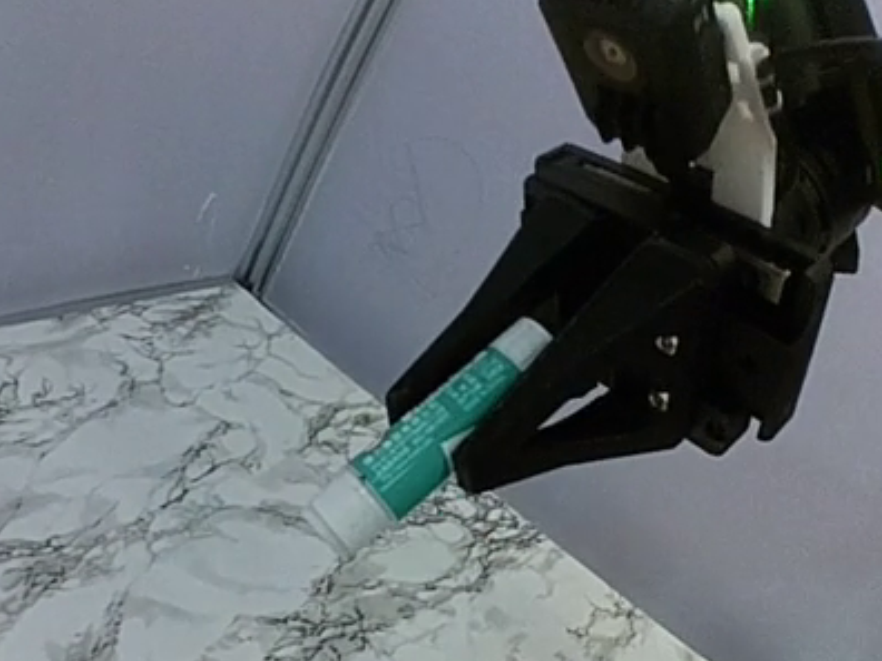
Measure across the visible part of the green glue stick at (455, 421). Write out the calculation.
Real span ≈ 7.4 cm
Endpoints: (326, 535), (548, 339)
Apparent span = sqrt((548 - 326)^2 + (535 - 339)^2) = 296 px
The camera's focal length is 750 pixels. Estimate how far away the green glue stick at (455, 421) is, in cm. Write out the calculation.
Depth = focal length * real span / apparent span = 750 * 7.4 / 296 = 18.8 cm
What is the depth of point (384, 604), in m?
0.520
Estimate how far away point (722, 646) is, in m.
0.683
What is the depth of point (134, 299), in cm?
68.6
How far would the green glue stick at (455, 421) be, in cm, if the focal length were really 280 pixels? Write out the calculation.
Depth = focal length * real span / apparent span = 280 * 7.4 / 296 = 7.0 cm
